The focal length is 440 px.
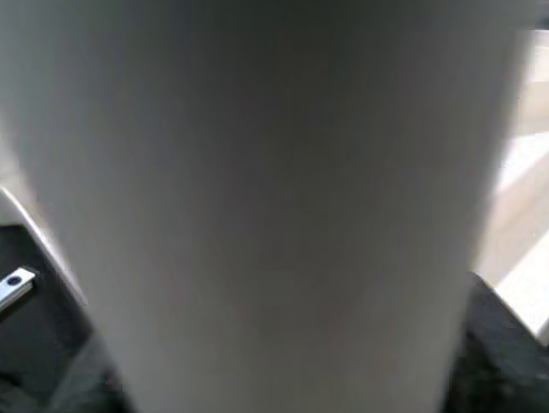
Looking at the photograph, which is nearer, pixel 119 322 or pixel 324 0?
pixel 324 0

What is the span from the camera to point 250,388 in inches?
2.35

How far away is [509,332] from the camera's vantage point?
0.066m

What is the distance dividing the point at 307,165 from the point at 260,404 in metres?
0.037

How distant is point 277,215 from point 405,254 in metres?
0.016

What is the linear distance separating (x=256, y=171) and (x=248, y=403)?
3.6 centimetres

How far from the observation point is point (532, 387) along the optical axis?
0.059m

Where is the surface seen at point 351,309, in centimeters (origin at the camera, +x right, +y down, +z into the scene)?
(0.9, 1.3, 5.3)

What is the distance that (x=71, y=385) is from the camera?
0.214ft

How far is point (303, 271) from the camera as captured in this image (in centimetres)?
5.0

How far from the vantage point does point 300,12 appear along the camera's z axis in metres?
0.038

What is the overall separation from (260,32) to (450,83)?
0.063ft

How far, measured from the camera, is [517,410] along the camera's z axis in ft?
0.196

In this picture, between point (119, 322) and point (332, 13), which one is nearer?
point (332, 13)

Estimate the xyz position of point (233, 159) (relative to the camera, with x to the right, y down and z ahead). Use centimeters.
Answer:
(-0.4, -0.5, 4.4)

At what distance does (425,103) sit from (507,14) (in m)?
0.011

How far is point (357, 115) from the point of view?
4.2 cm

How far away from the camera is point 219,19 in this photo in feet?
0.125

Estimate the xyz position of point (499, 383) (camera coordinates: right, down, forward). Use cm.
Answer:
(3.2, 2.5, 6.2)
